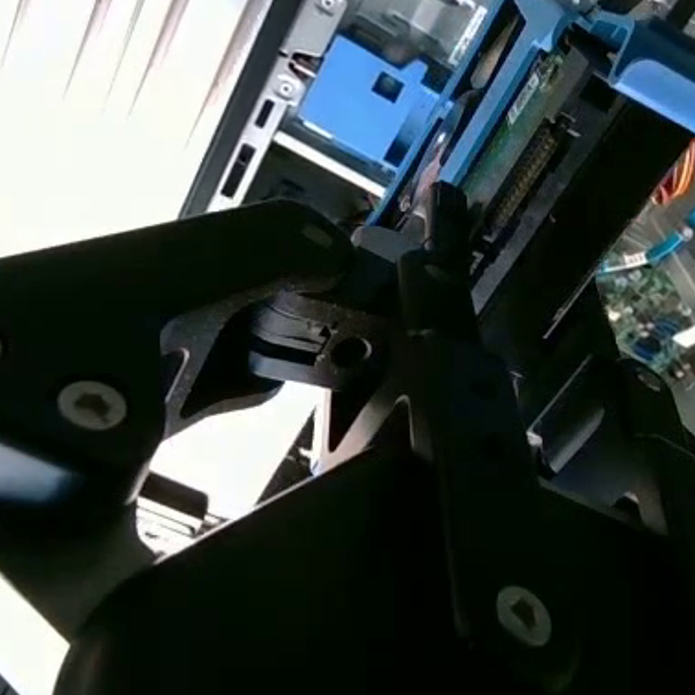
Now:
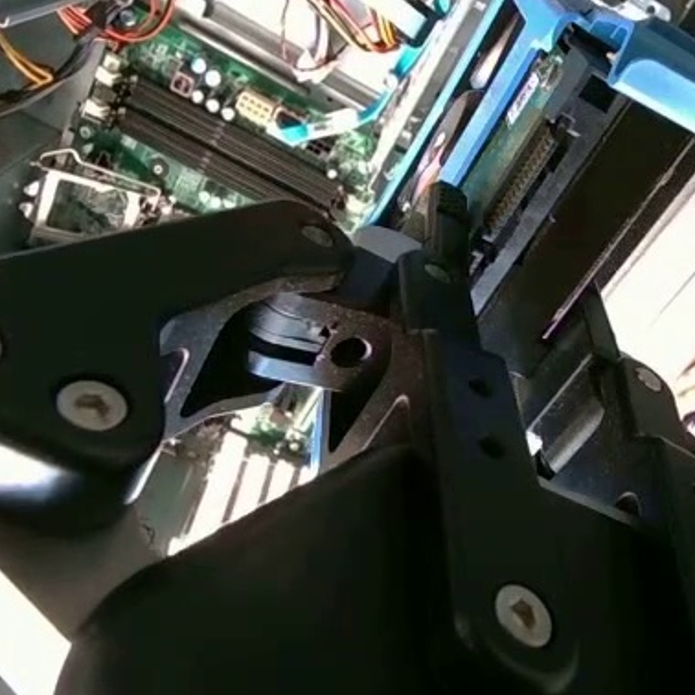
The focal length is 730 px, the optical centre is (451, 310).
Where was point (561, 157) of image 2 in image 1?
moved
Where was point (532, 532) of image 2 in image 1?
on the gripper
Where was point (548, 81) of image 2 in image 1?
moved
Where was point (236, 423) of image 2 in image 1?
hidden
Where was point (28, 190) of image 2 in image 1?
hidden
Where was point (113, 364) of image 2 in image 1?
on the gripper
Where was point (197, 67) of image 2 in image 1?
hidden
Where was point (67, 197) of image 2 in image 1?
hidden
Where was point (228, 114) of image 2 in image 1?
hidden
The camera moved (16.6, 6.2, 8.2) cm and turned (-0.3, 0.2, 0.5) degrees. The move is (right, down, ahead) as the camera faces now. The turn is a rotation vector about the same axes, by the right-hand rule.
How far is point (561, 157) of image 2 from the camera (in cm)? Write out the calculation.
In image 1: it moved, so can't triangulate
Depth ≈ 13.2 cm
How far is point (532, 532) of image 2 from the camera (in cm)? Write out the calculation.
In image 1: it moves with the camera, so can't triangulate
Depth ≈ 7.5 cm
